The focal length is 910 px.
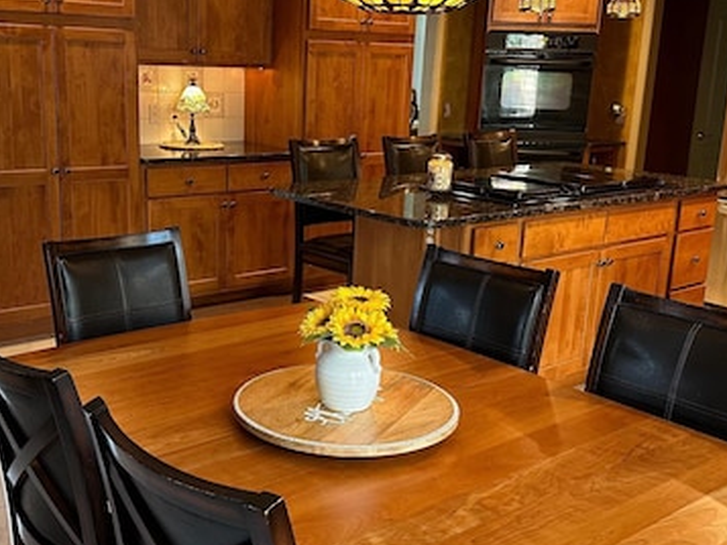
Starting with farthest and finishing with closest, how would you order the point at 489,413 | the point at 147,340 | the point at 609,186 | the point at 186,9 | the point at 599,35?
the point at 599,35
the point at 186,9
the point at 609,186
the point at 147,340
the point at 489,413

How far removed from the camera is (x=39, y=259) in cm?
453

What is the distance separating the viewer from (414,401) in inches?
76.7

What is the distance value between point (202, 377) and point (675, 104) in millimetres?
6372

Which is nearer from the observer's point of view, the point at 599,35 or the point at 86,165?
the point at 86,165

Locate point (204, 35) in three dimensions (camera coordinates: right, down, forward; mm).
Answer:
(-925, -1378, 5260)

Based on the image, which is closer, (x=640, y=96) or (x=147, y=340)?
(x=147, y=340)

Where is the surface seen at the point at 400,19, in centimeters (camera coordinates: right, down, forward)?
(23, -161, 583)

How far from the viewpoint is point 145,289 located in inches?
99.2

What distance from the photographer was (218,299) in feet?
17.7

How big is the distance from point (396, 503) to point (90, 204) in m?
3.50

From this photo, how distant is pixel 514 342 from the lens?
2.36 meters

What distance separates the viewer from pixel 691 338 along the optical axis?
2.02 m

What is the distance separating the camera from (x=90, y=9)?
4468 mm

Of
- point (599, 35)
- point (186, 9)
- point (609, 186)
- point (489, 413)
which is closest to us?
point (489, 413)

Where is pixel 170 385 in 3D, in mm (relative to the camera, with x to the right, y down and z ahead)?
(-435, 254, 2019)

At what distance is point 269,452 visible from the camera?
1706 mm

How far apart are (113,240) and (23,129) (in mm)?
2183

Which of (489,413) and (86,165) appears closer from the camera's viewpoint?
(489,413)

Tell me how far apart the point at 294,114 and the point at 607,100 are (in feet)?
9.24

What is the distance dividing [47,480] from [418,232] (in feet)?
7.09

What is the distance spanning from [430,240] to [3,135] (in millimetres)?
2206

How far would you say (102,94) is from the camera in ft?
15.0
